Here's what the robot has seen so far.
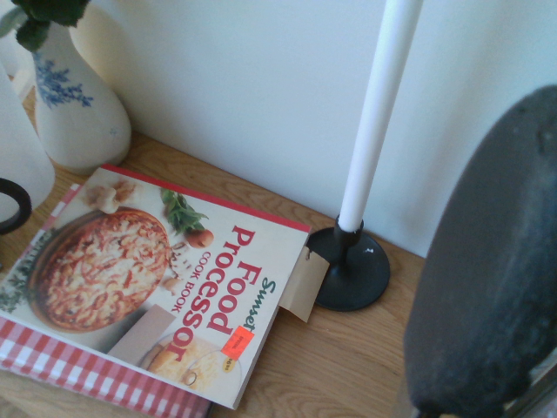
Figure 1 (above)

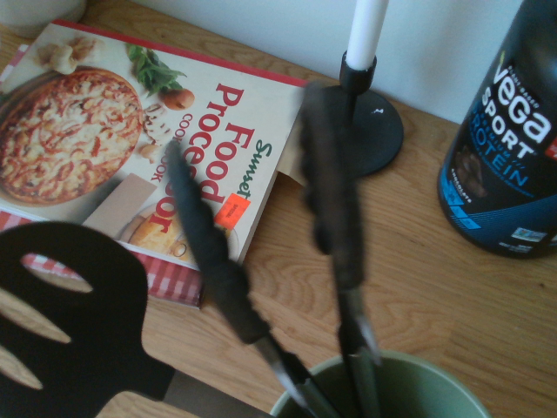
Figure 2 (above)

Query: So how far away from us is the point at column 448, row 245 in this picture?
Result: About 46.1 centimetres
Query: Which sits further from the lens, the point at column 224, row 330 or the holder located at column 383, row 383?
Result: The point at column 224, row 330
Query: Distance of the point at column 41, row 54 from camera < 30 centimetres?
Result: No
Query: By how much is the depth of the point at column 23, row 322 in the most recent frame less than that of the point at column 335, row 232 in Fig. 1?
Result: 10.2 centimetres
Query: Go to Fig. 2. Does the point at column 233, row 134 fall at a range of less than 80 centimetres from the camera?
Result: Yes
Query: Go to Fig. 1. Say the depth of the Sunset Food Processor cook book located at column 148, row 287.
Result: About 54.8 centimetres
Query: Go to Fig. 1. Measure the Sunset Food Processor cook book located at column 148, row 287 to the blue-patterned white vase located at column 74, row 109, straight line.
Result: About 22.6 centimetres
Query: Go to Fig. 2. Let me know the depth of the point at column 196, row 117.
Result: About 47.9 centimetres
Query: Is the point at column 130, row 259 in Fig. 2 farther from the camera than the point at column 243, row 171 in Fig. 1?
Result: No
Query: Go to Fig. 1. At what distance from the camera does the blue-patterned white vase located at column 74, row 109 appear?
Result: About 60.6 centimetres
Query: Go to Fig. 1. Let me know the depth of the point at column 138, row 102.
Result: About 66.5 centimetres
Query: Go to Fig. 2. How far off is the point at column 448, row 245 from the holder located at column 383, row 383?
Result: About 19.7 centimetres
